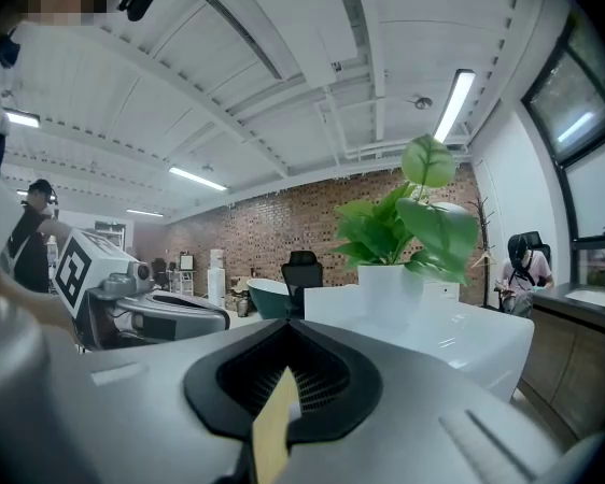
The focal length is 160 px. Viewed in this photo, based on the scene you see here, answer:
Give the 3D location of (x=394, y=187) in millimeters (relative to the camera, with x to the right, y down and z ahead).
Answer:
(1509, -888, 2418)

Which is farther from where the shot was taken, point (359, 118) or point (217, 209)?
point (217, 209)

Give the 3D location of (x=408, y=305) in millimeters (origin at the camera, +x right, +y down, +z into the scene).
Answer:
(132, 78, 175)

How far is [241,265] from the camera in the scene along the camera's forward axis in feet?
11.329

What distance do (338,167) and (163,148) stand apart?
300.5 centimetres

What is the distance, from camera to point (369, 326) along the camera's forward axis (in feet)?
0.657

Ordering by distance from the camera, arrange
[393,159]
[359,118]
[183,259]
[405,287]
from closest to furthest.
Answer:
[405,287], [359,118], [393,159], [183,259]

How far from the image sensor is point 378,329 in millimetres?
188

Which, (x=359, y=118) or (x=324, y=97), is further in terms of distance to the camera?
(x=359, y=118)

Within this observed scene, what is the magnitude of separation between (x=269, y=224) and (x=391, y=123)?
8.997 ft

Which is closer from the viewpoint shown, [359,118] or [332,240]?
[359,118]

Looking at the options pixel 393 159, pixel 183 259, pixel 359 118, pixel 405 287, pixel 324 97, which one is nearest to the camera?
pixel 405 287

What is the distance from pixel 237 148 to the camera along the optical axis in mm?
2389

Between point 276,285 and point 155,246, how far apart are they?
5.215m

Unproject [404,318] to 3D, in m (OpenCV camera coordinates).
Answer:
(0.129, 0.096, 0.176)

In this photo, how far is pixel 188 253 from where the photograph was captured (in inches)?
171.52

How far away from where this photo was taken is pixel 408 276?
0.568 ft

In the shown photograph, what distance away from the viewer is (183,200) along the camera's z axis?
4.056 meters

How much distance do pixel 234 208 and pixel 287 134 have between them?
2237mm

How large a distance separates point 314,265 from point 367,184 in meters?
1.736

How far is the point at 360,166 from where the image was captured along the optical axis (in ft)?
8.400

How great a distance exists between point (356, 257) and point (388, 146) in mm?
2706

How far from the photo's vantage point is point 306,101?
1619 millimetres
